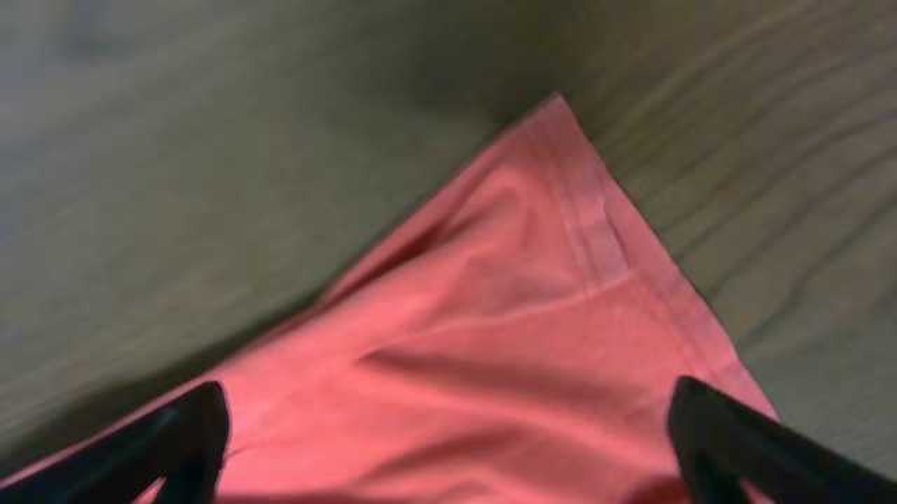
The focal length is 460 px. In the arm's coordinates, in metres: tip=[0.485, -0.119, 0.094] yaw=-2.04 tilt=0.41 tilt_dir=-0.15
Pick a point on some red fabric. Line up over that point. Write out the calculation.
Red fabric: at (466, 384)
Spot straight below the gripper: (477, 323)
Gap right in the image: about -0.005 m
Gap up in the image: about -0.027 m
Image right, in the arm's axes = (cos(yaw), sin(yaw)) = (cos(-2.04), sin(-2.04)) = (-0.452, -0.892)
Image up, in the arm's axes = (-sin(yaw), cos(yaw)) = (0.892, -0.452)
Move = gap right * image right + gap up * image up = -0.005 * (-0.452, -0.892) + (-0.027) * (0.892, -0.452) = (-0.022, 0.017) m
Target = tip + move = (0.485, -0.119) + (-0.022, 0.017) = (0.463, -0.102) m
Length of the move = sqrt((-0.022)^2 + 0.017^2) = 0.028 m
Lined up before moving (within 0.02 m)? 0.028 >= 0.02, so no
